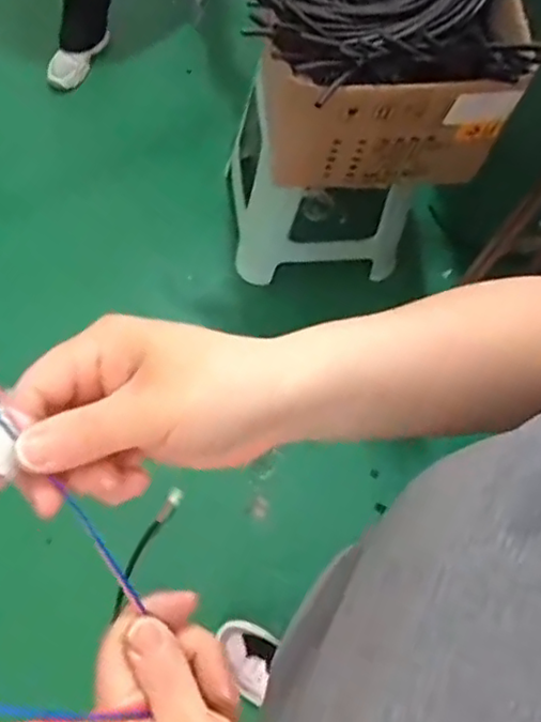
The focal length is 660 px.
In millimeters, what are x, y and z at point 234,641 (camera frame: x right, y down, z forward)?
(-67, 476, 1208)

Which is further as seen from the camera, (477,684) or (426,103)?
(426,103)

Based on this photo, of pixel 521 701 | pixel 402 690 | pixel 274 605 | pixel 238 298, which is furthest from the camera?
pixel 238 298

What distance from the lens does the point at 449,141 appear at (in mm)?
966

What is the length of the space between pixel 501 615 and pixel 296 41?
2.432 ft

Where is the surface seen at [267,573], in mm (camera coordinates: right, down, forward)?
(-10, 385, 1284)

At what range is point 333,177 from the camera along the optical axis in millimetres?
1050

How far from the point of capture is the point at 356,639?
29.5cm

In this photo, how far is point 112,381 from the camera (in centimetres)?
25.8

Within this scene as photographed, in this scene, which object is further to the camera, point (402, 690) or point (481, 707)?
point (402, 690)

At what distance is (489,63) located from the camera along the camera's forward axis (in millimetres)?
824

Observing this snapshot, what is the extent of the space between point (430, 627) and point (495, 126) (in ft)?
2.69

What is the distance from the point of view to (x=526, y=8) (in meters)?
0.93

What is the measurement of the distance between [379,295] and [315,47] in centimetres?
80.0

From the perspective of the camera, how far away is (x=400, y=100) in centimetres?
85.9

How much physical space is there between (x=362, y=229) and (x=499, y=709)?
4.929ft

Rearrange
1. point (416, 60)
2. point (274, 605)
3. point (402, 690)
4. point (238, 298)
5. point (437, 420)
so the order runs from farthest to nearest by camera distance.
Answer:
point (238, 298)
point (274, 605)
point (416, 60)
point (437, 420)
point (402, 690)

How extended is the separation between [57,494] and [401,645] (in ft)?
0.47

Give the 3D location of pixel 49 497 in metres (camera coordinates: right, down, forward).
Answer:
(-0.085, 0.051, 0.253)

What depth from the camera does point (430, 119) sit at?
0.91m

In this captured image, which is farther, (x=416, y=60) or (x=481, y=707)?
(x=416, y=60)

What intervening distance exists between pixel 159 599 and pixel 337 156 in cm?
83.3

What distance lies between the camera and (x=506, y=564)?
0.26 m
